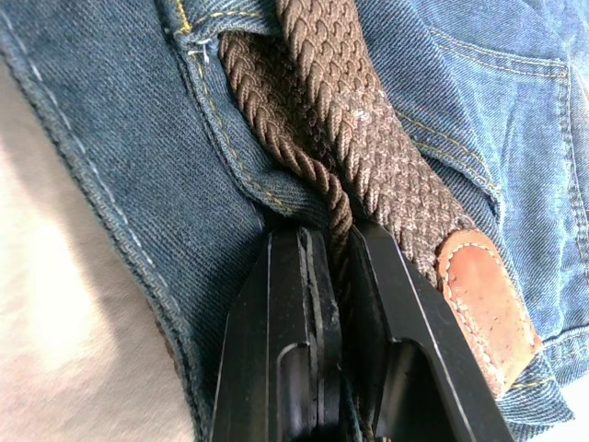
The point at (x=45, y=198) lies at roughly seven centimetres from the camera.
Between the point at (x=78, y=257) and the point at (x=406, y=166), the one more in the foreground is the point at (x=78, y=257).
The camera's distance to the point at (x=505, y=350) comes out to nine centimetres.
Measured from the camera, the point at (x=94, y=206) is seven centimetres away.
